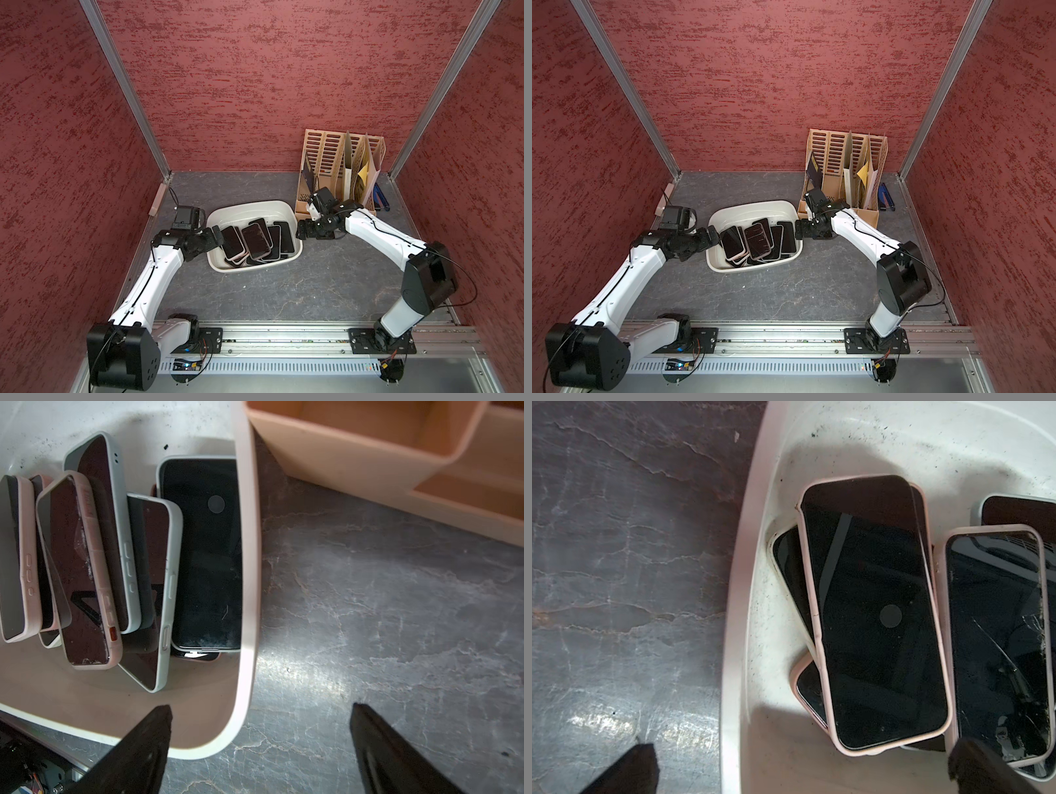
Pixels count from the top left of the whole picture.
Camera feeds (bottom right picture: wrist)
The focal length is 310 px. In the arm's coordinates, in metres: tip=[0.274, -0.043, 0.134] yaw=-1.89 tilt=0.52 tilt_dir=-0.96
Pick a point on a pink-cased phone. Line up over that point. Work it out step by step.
Pink-cased phone: pixel (876, 612)
Going straight down, the gripper lands at: (749, 651)
Gap right in the picture ~ 0.068 m
Gap up in the picture ~ 0.027 m
Picture right, in the arm's axes = (cos(yaw), sin(yaw)) = (cos(-1.89), sin(-1.89)) = (-0.314, -0.949)
Picture up, in the arm's axes = (-sin(yaw), cos(yaw)) = (0.949, -0.314)
Move = gap right * picture right + gap up * picture up = 0.068 * (-0.314, -0.949) + 0.027 * (0.949, -0.314) = (0.004, -0.073) m
Goal = tip + move = (0.274, -0.043) + (0.004, -0.073) = (0.278, -0.116) m
Distance to move = sqrt(0.004**2 + (-0.073)**2) = 0.073 m
Lined up before moving (within 0.02 m)? 0.073 >= 0.02, so no
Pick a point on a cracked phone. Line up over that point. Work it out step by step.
Cracked phone: pixel (1000, 650)
Going straight down, the gripper lands at: (749, 651)
Gap right in the picture ~ 0.162 m
Gap up in the picture ~ -0.002 m
Picture right, in the arm's axes = (cos(yaw), sin(yaw)) = (cos(-1.89), sin(-1.89)) = (-0.314, -0.949)
Picture up, in the arm's axes = (-sin(yaw), cos(yaw)) = (0.949, -0.314)
Move = gap right * picture right + gap up * picture up = 0.162 * (-0.314, -0.949) + (-0.002) * (0.949, -0.314) = (-0.053, -0.153) m
Goal = tip + move = (0.274, -0.043) + (-0.053, -0.153) = (0.221, -0.196) m
Distance to move = sqrt((-0.053)**2 + (-0.153)**2) = 0.162 m
Lined up before moving (within 0.02 m)? 0.162 >= 0.02, so no
